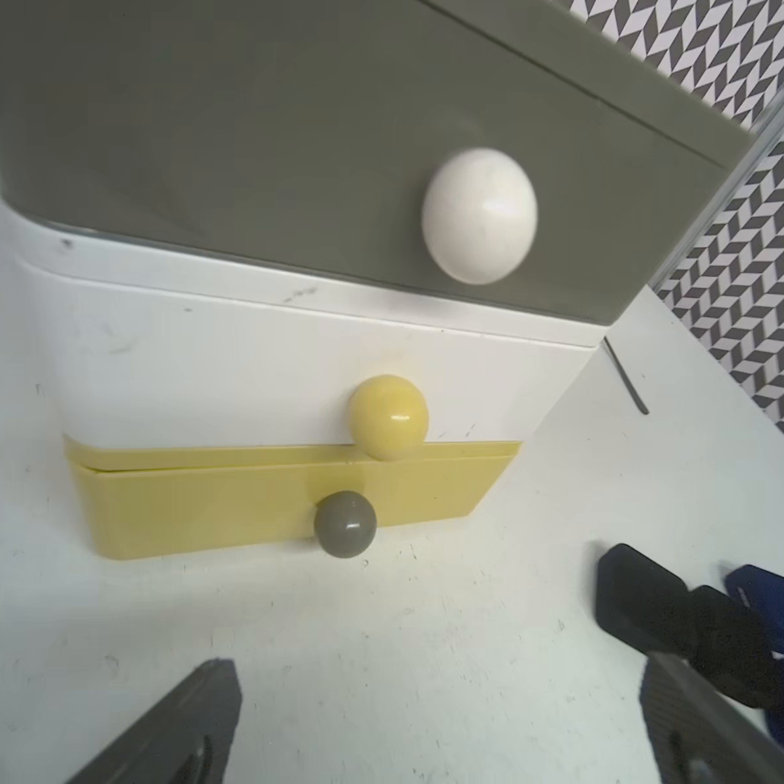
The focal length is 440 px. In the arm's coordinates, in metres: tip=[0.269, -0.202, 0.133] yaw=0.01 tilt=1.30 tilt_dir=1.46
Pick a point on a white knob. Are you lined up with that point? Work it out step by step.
White knob: at (479, 219)
Where the gripper would land if it went straight down: (301, 777)
Gap right in the picture: about -0.008 m (measured parallel to the ground, though from here the point appears right of the landing spot)
Gap up in the picture: about 0.079 m
Picture right, in the arm's axes = (cos(yaw), sin(yaw)) = (cos(0.01), sin(0.01)) = (1.000, 0.010)
Picture up, in the arm's axes = (-sin(yaw), cos(yaw)) = (-0.010, 1.000)
Move = gap right * picture right + gap up * picture up = -0.008 * (1.000, 0.010) + 0.079 * (-0.010, 1.000) = (-0.009, 0.079) m
Goal = tip + move = (0.269, -0.202) + (-0.009, 0.079) = (0.260, -0.123) m
Length of the move = sqrt((-0.009)^2 + 0.079^2) = 0.080 m
Lined up (within 0.02 m)? 0.080 >= 0.02, so no
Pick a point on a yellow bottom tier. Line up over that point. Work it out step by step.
Yellow bottom tier: at (165, 499)
Where the gripper would land if it went straight down: (301, 777)
Gap right in the picture: about -0.077 m
Gap up in the picture: about 0.070 m
Picture right, in the arm's axes = (cos(yaw), sin(yaw)) = (cos(0.01), sin(0.01)) = (1.000, 0.010)
Picture up, in the arm's axes = (-sin(yaw), cos(yaw)) = (-0.010, 1.000)
Move = gap right * picture right + gap up * picture up = -0.077 * (1.000, 0.010) + 0.070 * (-0.010, 1.000) = (-0.078, 0.069) m
Goal = tip + move = (0.269, -0.202) + (-0.078, 0.069) = (0.191, -0.133) m
Length of the move = sqrt((-0.078)^2 + 0.069^2) = 0.104 m
Lined up to begin with (within 0.02 m)? 0.104 >= 0.02, so no
